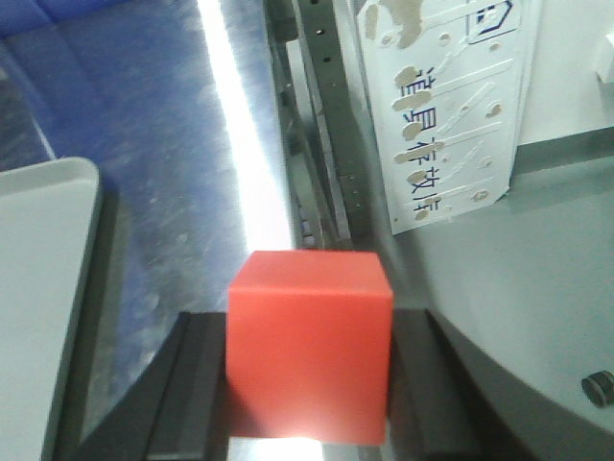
In camera coordinates, the white sign at (445, 106) has a depth of 0.964m.
The red block at (310, 345) sits 0.096m from the camera.
The depth of pixel (271, 376) is 0.097m.
The range offset of pixel (527, 194) beyond pixel (63, 66) is 0.778m.
The depth of pixel (593, 246) minus the depth of pixel (128, 157) comes out to 0.775m.
Along the camera's viewing axis, pixel (268, 288) is 0.093m out.
